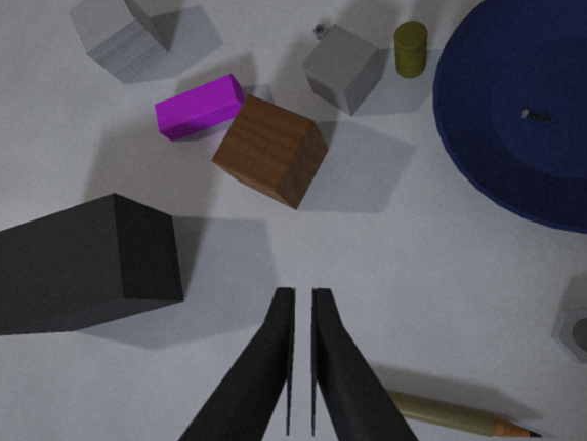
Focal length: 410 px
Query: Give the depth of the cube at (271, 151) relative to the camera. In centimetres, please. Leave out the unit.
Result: 23.4
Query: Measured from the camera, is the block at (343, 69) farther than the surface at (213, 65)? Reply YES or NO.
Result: NO
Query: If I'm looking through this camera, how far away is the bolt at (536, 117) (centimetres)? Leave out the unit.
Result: 23.6
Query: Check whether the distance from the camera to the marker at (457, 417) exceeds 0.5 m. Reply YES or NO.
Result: NO
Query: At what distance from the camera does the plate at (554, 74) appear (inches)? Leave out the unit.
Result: 9.5
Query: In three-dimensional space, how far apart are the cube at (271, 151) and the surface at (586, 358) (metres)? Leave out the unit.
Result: 0.191
